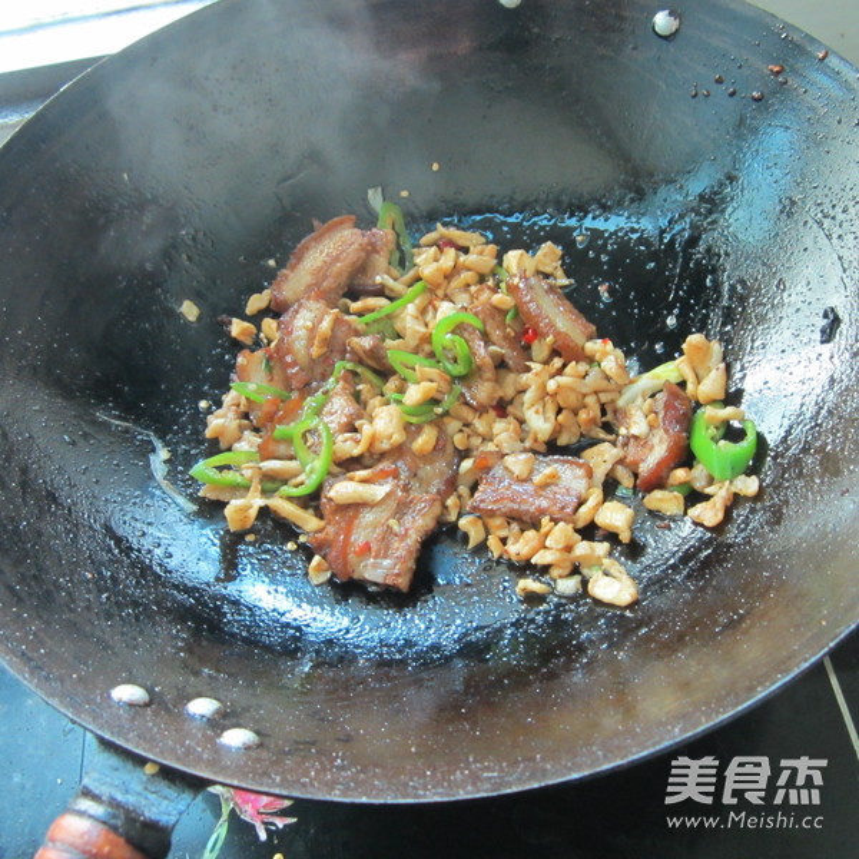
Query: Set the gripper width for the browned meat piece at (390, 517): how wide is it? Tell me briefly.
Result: 33 millimetres
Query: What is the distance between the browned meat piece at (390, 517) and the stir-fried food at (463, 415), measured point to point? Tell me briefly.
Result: approx 48 millimetres
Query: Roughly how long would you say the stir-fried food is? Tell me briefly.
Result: 180 millimetres, roughly.
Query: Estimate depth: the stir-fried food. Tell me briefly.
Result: The depth is 413 millimetres.
